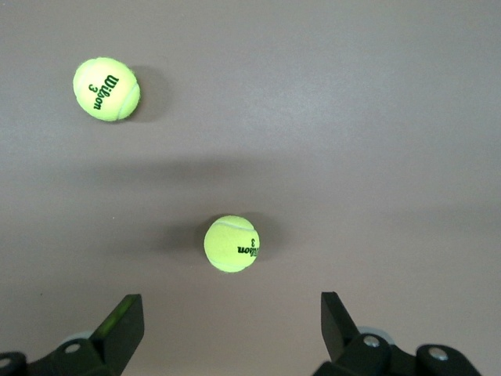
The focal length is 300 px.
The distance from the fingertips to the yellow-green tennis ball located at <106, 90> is 10.4 in.
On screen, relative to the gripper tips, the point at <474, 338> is lower.
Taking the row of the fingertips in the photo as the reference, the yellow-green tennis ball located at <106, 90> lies above it.
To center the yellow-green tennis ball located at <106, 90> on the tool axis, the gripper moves 5.5 in to the left and 5.7 in up.
